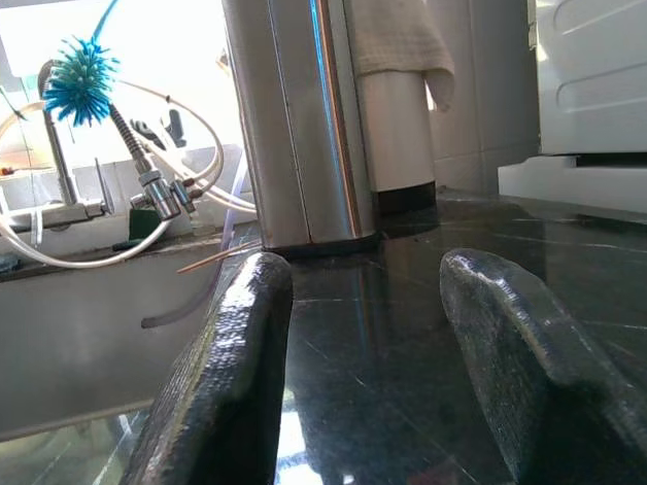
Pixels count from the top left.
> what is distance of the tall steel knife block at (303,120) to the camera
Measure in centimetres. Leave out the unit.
36.5
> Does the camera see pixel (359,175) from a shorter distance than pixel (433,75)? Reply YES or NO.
YES.
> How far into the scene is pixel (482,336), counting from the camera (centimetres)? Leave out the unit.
7.9
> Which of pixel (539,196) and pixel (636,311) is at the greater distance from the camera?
pixel (539,196)
